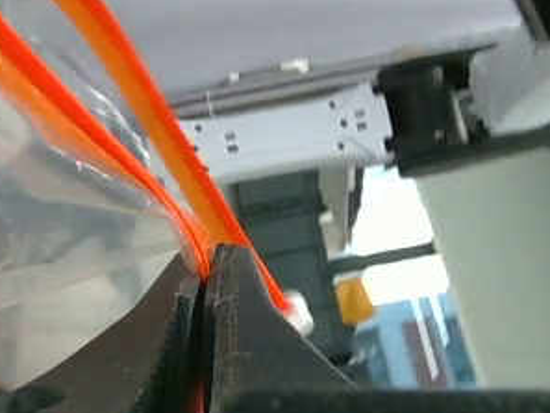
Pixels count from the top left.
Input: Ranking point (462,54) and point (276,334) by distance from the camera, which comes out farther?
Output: Point (462,54)
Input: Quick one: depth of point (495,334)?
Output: 314.6cm
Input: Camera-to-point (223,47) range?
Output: 94.3cm
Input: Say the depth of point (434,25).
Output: 99.5cm
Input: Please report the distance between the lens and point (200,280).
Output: 12.1cm
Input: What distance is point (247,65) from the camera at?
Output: 98.9cm
